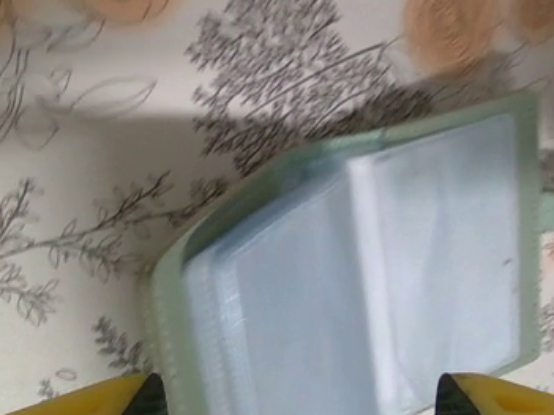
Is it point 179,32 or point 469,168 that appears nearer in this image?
point 179,32

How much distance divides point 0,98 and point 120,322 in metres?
0.063

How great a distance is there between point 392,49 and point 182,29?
0.220 ft

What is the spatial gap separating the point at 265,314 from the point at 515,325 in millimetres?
121

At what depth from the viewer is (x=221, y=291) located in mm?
127

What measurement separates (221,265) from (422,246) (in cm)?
8.8

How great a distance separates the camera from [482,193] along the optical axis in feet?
0.646

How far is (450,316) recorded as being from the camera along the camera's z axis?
0.206m

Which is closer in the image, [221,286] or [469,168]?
[221,286]

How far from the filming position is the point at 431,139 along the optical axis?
0.184 m

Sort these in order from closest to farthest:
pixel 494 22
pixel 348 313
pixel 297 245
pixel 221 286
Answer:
pixel 221 286
pixel 297 245
pixel 348 313
pixel 494 22

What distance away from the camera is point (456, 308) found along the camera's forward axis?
0.676 feet

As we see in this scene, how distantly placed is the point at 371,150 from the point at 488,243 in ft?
0.187

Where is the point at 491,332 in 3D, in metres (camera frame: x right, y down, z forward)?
(0.075, 0.044, 0.216)

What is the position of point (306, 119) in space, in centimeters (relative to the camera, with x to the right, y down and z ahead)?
(0.9, -2.5, 17.4)

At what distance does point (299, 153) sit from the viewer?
0.174m

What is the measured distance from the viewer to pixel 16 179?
140 mm

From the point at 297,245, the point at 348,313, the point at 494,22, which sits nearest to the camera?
the point at 297,245

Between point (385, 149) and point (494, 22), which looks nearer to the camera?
point (385, 149)

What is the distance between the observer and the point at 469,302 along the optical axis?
0.680ft

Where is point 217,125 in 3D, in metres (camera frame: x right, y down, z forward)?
(-0.016, -0.022, 0.161)

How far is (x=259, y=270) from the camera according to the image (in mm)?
136

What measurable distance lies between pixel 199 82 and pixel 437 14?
83mm
